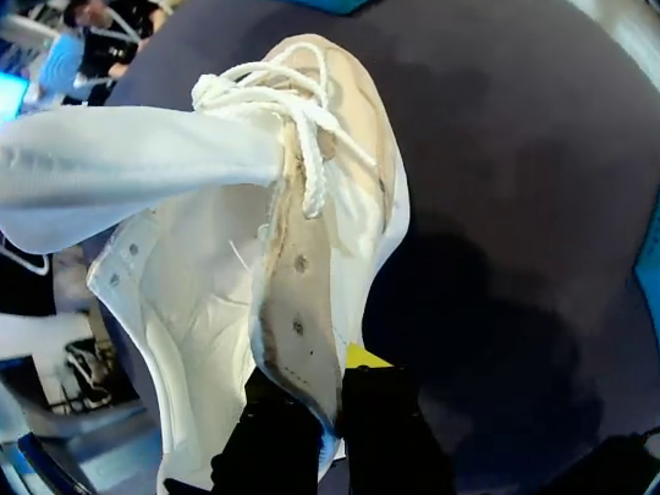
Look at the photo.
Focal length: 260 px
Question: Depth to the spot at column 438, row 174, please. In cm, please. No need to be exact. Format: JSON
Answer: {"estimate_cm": 18}

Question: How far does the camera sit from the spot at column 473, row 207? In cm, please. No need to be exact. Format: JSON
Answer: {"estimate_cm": 17}

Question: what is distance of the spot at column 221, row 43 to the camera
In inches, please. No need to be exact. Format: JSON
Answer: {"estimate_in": 11}

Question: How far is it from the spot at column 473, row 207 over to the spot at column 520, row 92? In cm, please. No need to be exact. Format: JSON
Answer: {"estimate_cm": 13}

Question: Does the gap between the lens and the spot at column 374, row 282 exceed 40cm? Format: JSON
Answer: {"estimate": false}

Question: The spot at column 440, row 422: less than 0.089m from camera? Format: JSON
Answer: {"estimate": false}

